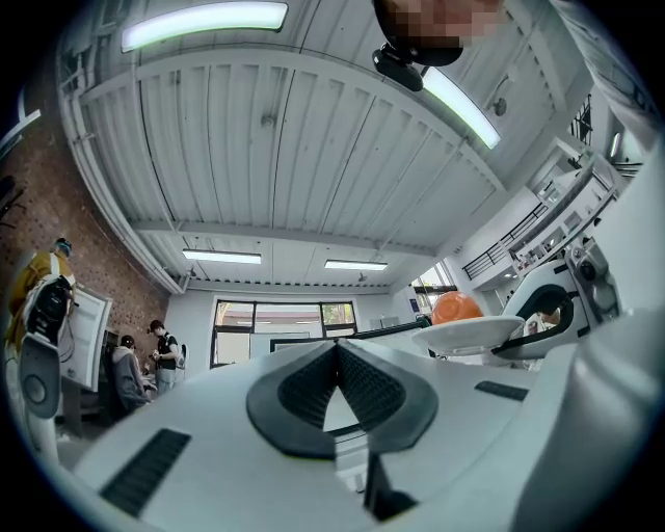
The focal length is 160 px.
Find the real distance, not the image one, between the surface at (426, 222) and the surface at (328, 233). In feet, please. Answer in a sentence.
The surface at (328, 233) lies at a distance from the surface at (426, 222) of about 6 feet.

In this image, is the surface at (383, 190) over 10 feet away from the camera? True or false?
False

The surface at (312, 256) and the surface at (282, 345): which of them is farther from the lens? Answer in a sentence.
Of the surface at (312, 256) and the surface at (282, 345), the one sitting further away is the surface at (312, 256).

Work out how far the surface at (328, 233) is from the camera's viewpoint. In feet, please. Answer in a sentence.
From the viewpoint of this photo, the surface at (328, 233) is 8 feet away.

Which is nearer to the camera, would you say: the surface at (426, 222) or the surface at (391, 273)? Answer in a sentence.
Depth-wise, of the surface at (426, 222) and the surface at (391, 273), the nearer is the surface at (426, 222).

